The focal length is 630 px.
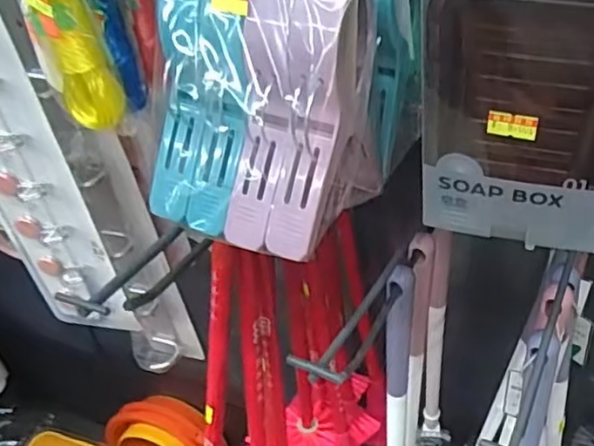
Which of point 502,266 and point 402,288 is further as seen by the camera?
point 502,266

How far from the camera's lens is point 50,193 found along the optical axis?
1.700 feet

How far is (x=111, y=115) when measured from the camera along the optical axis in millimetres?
395

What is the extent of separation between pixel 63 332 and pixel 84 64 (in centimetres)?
110.9

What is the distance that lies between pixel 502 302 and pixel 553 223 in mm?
603

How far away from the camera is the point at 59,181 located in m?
0.51

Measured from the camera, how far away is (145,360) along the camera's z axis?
28.15 inches

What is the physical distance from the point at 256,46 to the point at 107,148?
26.2 cm

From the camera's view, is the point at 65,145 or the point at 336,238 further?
the point at 336,238

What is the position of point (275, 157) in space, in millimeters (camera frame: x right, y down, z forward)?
(-9, -34, 343)

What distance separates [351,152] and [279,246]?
2.53 inches

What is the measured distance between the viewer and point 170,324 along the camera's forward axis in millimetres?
718

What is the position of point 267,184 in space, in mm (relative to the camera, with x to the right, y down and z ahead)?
(-13, -20, 345)

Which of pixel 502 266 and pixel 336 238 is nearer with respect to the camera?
pixel 336 238

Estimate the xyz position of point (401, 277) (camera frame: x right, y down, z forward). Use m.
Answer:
(0.085, 0.044, 0.493)

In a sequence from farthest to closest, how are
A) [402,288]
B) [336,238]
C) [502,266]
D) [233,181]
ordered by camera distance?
[502,266]
[336,238]
[402,288]
[233,181]

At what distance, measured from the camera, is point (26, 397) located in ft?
4.69

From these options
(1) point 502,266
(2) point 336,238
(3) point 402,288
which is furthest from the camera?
(1) point 502,266

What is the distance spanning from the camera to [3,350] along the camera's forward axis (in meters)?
1.36

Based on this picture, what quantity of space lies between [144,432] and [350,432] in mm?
664

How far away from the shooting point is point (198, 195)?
37.1 cm

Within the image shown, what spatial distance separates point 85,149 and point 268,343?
25.6 centimetres

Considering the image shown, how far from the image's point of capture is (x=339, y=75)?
312 mm
